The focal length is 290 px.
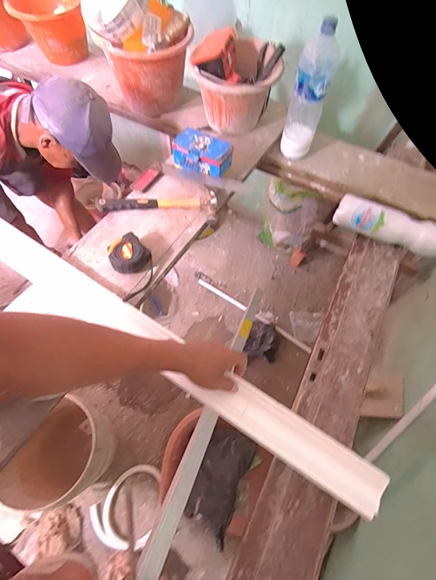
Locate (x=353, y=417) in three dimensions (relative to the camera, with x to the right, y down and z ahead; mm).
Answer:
(276, 260, 585)

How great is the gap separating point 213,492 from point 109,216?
0.94m

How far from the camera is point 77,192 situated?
1.66m

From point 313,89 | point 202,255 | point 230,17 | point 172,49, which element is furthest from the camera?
point 202,255

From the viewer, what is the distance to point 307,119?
2.476ft

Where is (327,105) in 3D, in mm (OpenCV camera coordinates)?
(416, -702, 1091)

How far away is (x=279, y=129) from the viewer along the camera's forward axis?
0.86 metres

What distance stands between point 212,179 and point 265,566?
80.1 cm

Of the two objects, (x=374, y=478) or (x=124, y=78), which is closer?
(x=374, y=478)

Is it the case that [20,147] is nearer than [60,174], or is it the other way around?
[20,147]

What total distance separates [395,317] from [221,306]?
2.684 feet

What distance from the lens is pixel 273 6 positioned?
942mm

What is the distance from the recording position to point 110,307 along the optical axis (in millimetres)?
573

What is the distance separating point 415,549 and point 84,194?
1985 mm

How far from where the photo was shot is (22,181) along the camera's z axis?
113.2 cm

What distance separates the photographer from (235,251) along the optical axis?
1649mm

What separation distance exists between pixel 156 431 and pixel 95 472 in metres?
0.32

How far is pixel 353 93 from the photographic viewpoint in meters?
1.04

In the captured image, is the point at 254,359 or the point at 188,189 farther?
the point at 254,359

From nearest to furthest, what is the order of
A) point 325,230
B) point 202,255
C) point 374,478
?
point 374,478
point 325,230
point 202,255

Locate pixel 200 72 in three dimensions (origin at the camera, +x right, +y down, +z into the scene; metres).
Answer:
(-0.042, -0.534, 0.704)

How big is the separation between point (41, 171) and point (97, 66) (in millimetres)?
442

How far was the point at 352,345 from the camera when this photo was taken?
26.33 inches
